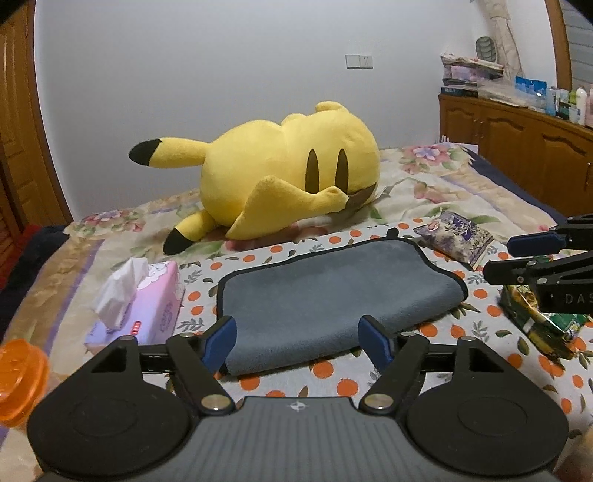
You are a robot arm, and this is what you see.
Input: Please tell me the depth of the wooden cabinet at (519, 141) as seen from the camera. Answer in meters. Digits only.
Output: 0.979
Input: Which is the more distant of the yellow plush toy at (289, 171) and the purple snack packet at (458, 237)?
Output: yellow plush toy
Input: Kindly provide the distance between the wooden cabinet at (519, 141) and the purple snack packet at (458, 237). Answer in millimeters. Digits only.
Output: 1196
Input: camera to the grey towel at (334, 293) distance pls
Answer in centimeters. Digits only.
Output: 34.1
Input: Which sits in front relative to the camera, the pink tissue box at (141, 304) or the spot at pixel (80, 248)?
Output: pink tissue box at (141, 304)
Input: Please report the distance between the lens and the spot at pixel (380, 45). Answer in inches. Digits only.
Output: 49.7
